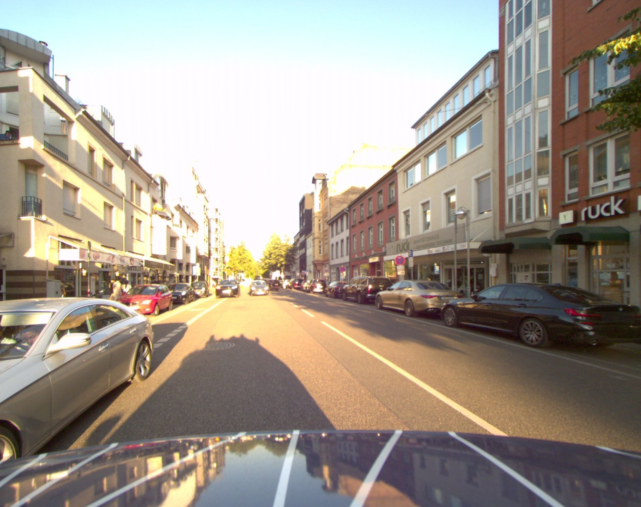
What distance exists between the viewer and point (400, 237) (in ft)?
76.3

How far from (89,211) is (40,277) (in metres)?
5.52

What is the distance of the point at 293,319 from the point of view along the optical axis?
11.4 metres

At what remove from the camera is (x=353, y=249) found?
34.2m

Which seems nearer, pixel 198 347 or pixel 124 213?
pixel 198 347

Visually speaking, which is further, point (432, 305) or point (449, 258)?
point (449, 258)

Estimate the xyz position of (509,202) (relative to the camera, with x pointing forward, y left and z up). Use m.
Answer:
(13.17, -7.60, 1.98)

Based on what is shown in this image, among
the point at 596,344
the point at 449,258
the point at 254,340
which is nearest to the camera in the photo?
the point at 596,344

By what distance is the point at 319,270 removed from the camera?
5033 cm

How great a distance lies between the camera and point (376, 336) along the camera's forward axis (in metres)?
8.31

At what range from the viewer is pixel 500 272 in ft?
45.3

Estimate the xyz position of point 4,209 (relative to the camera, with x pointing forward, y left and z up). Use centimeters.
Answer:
(1195, 1339, 185)

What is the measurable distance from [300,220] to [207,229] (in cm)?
2587

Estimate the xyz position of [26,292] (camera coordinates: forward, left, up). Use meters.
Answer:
(11.62, 12.30, -1.62)

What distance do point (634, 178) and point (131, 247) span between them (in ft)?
85.5

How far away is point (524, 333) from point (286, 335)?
570 cm

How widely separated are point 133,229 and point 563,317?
25.2 meters

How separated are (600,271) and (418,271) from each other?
9.56 meters

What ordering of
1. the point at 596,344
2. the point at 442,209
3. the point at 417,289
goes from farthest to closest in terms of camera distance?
the point at 442,209, the point at 417,289, the point at 596,344

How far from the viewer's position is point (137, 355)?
429 centimetres

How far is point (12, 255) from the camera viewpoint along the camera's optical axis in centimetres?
1181

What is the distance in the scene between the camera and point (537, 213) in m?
14.0

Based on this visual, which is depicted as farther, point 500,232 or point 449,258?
point 449,258
